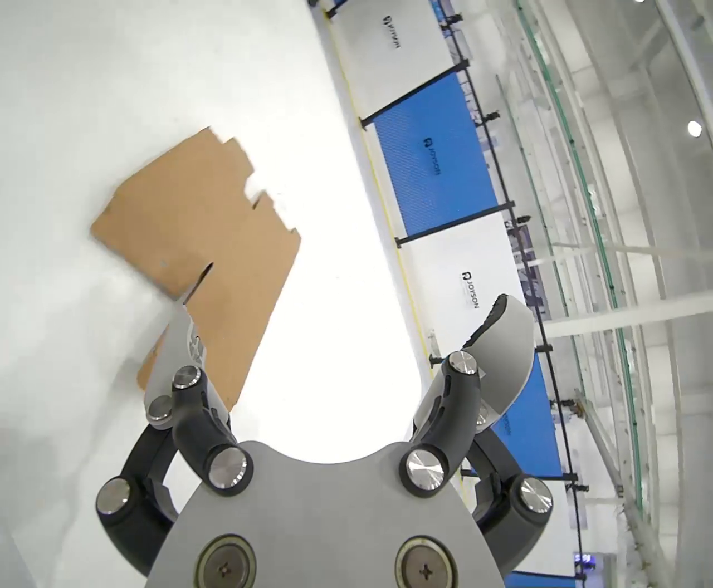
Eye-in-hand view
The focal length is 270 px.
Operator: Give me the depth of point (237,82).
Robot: About 322 mm from the camera.
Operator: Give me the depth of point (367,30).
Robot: About 2859 mm from the camera.
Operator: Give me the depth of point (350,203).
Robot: About 505 mm from the camera.
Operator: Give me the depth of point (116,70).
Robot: About 201 mm from the camera.
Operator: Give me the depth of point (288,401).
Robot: About 265 mm from the camera.
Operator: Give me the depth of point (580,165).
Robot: About 3686 mm from the camera.
